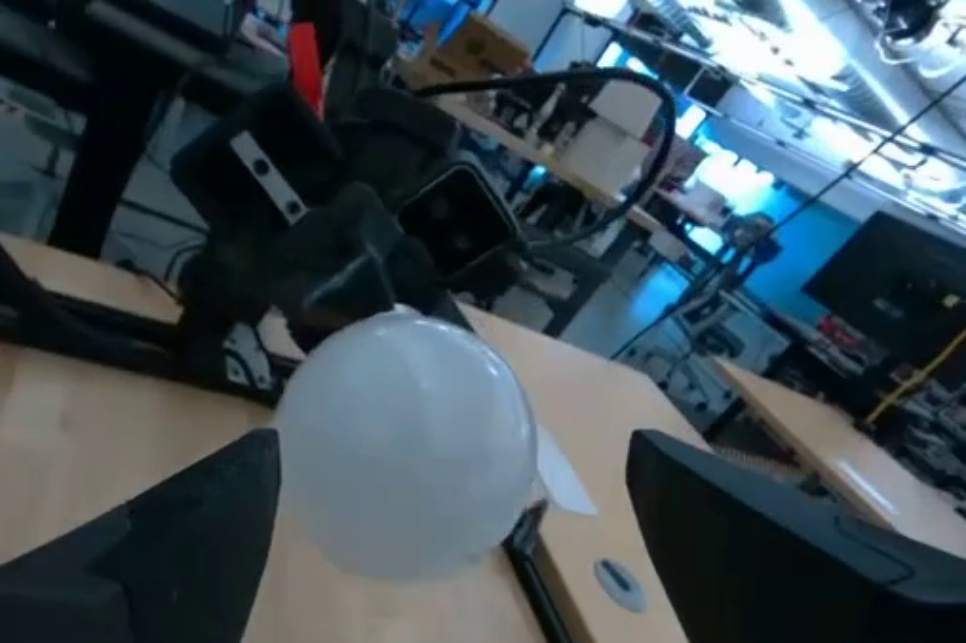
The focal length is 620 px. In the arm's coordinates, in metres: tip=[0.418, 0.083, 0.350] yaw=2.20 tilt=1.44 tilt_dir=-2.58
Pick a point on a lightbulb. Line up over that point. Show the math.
Lightbulb: pixel (400, 446)
Spot straight below the gripper: below the picture
Offset right in the picture ≈ 0.001 m
Offset up in the picture ≈ 0.027 m
Picture right, in the arm's axes = (cos(yaw), sin(yaw)) = (cos(2.20), sin(2.20)) = (-0.589, 0.808)
Picture up, in the arm's axes = (-sin(yaw), cos(yaw)) = (-0.808, -0.589)
Move = offset right × picture right + offset up × picture up = 0.001 × (-0.589, 0.808) + 0.027 × (-0.808, -0.589) = (-0.022, -0.015) m
New position = tip + move = (0.418, 0.083) + (-0.022, -0.015) = (0.396, 0.068) m
Distance to move = √((-0.022)² + (-0.015)²) = 0.027 m
Lined up before the move (within 0.02 m)? 0.027 ≥ 0.02, so no
